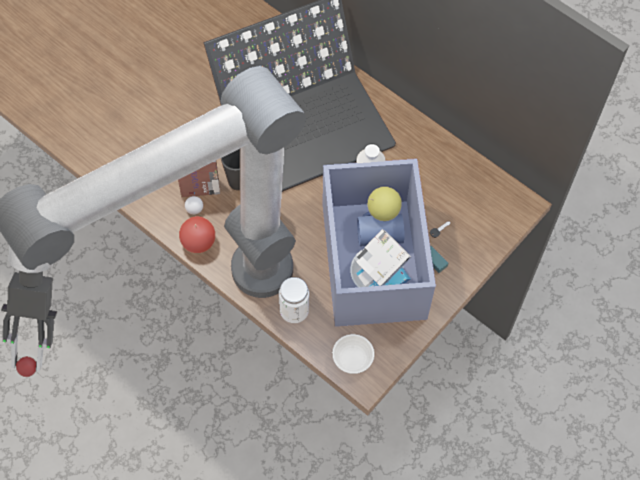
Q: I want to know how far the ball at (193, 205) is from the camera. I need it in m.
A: 2.56 m
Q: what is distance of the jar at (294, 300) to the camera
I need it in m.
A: 2.38 m
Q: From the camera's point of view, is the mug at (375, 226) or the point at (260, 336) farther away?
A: The point at (260, 336)
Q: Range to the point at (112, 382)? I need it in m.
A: 3.32 m
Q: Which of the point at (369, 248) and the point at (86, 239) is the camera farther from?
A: The point at (86, 239)
